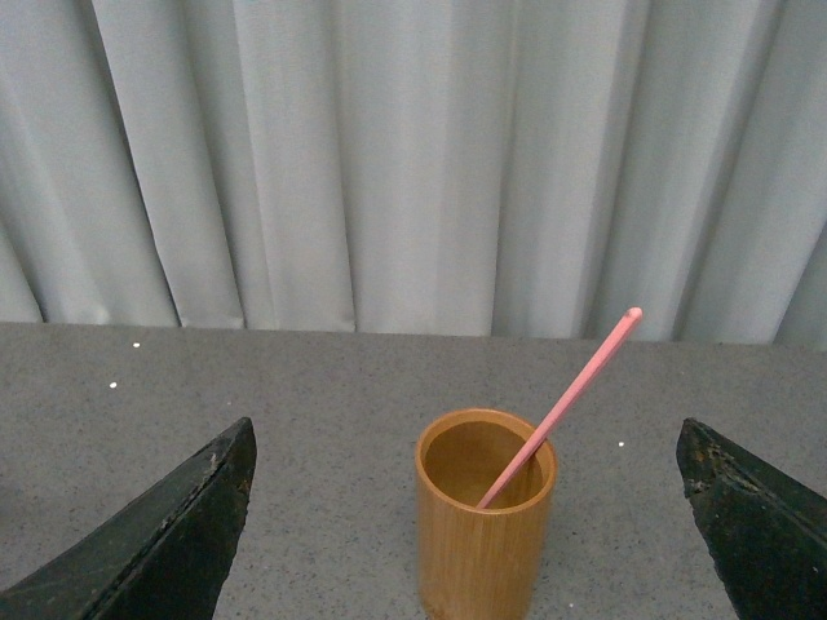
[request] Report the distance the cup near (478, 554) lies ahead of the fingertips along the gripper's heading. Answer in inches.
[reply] 4.1 inches.
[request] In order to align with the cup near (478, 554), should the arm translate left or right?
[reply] Right.
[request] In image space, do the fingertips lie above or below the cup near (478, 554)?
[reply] Above.
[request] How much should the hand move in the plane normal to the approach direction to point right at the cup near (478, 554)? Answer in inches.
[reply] 1.1 inches to the right, 7.4 inches down.
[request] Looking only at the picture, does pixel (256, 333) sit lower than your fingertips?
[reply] No.
